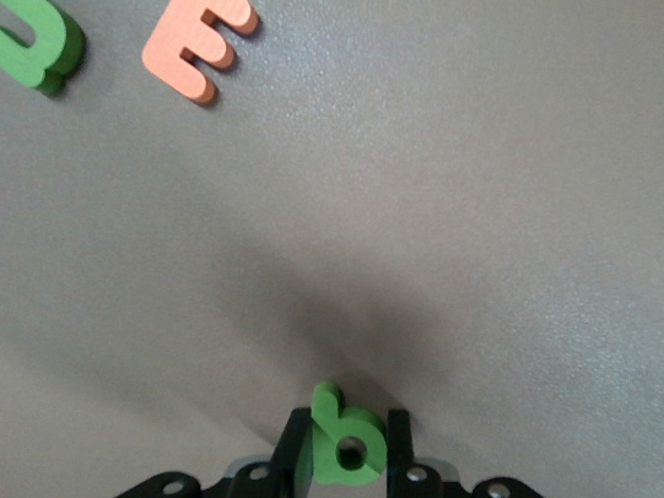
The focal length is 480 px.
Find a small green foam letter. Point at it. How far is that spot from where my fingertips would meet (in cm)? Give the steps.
Where the fingertips would meet: at (349, 452), depth: about 16.4 cm
Small green foam letter: at (349, 444), depth: about 15.6 cm
Ahead = object depth - fingertip depth = 15.6 - 16.4 = -0.8 cm
Right of the fingertips: about 0.0 cm
Down from the fingertips: about -0.6 cm
Distance = sqrt(ahead^2 + right^2 + down^2) = sqrt((-0.8)^2 + 0.0^2 + (-0.6)^2) = 1.0 cm
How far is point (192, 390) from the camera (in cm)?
15.5
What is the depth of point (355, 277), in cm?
14.7
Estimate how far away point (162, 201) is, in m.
0.144
